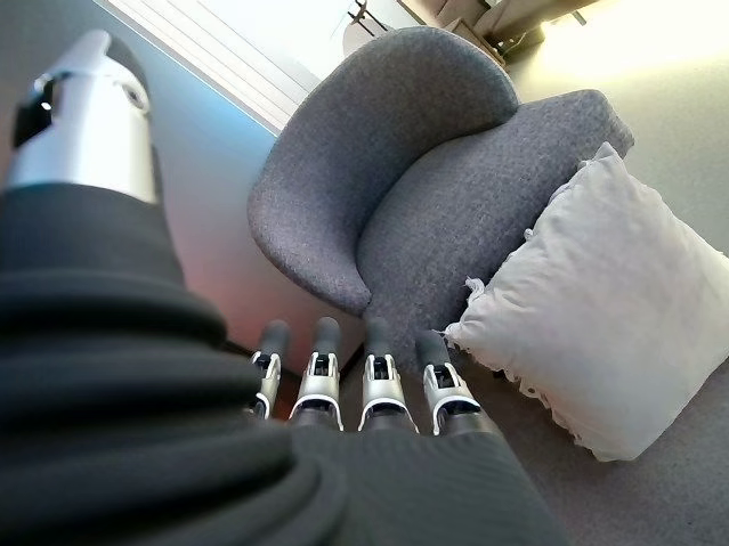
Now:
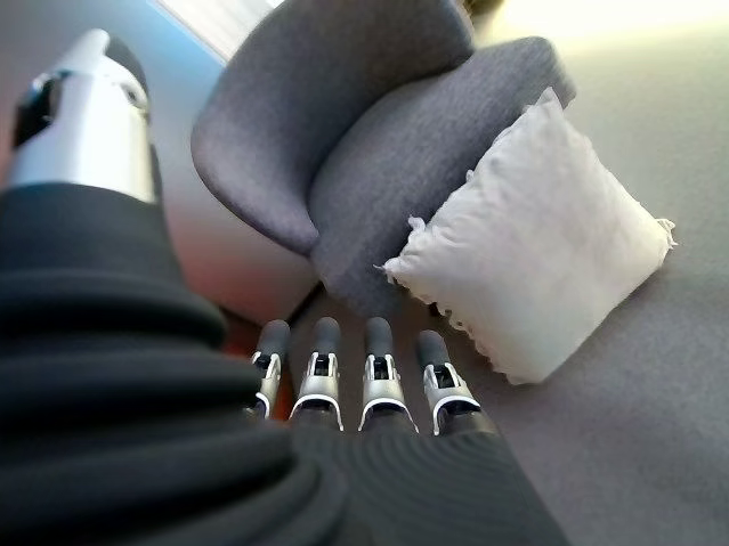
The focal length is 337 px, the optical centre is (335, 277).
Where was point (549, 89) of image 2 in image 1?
[606, 143]
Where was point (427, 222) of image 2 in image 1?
[486, 284]
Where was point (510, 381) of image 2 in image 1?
[597, 457]
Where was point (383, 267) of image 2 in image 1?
[444, 332]
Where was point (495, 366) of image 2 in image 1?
[577, 439]
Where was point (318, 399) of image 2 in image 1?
on the gripper
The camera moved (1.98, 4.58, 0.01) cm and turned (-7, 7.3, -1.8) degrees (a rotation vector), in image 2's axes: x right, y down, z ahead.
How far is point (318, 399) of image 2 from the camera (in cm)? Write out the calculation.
In image 1: it moves with the camera, so can't triangulate
Estimated depth ~ 10.4 cm
